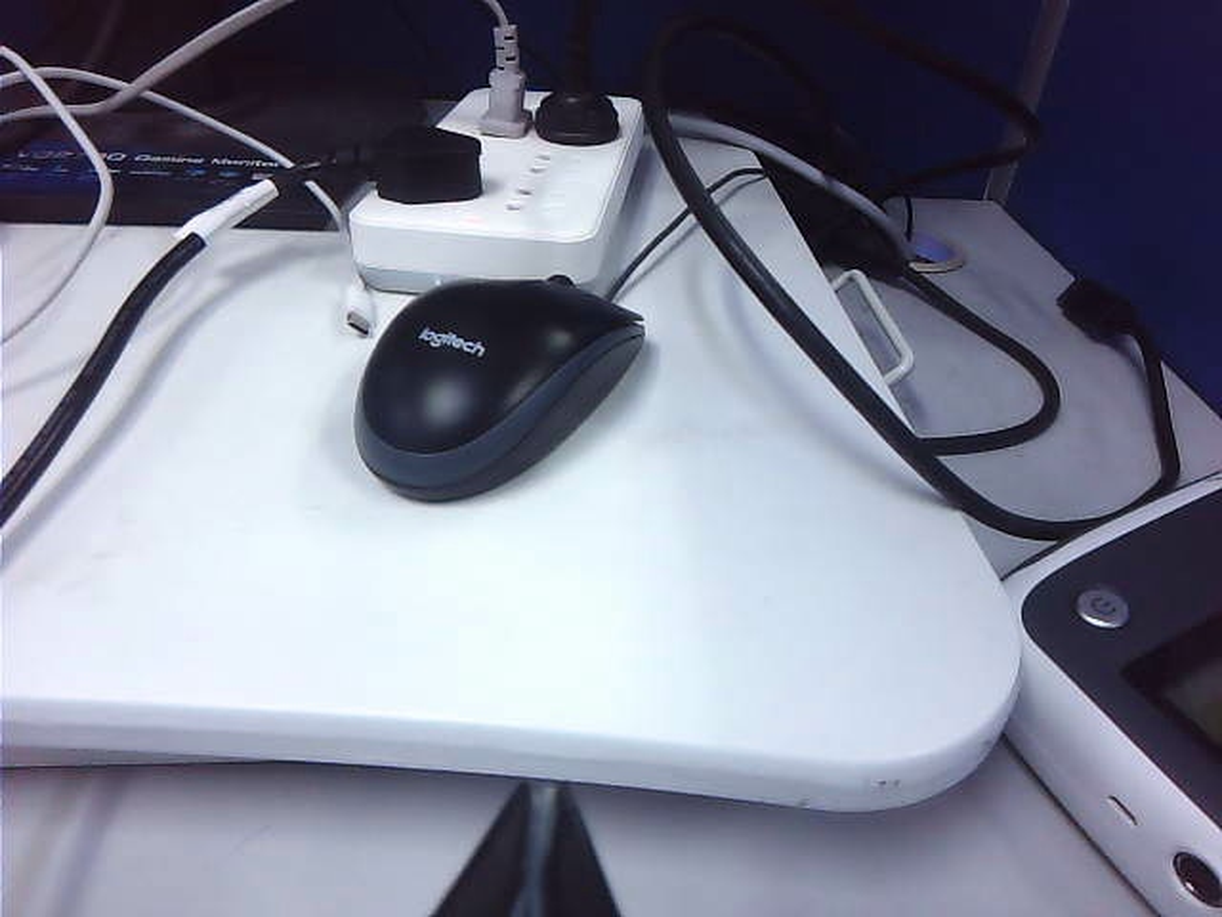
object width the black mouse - 0.059 metres
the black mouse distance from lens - 0.228 metres
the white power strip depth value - 0.312 metres
